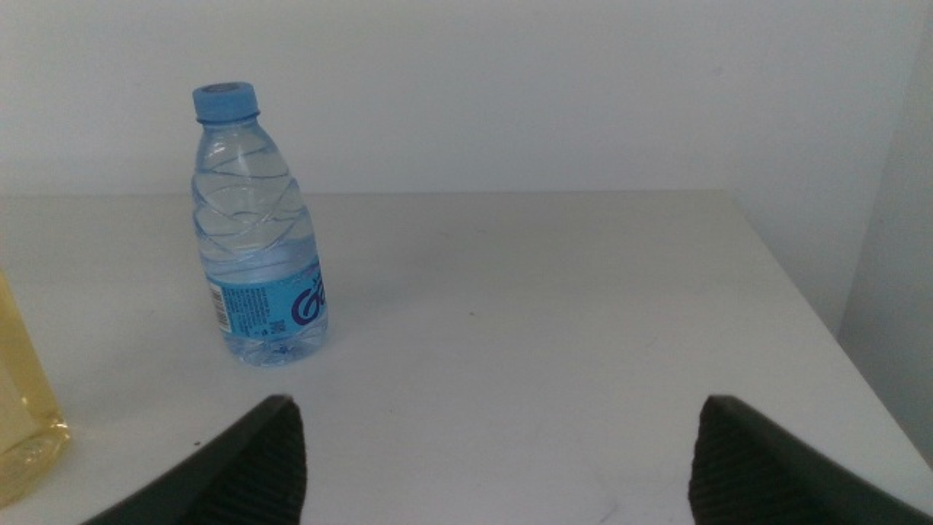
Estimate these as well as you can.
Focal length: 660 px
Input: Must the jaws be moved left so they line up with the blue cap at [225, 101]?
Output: Yes.
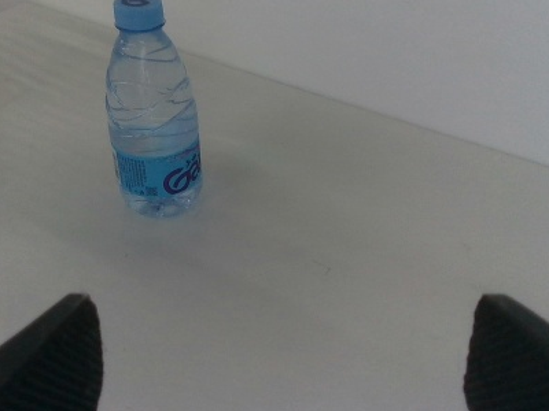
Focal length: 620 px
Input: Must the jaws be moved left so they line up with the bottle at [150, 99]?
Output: Yes.
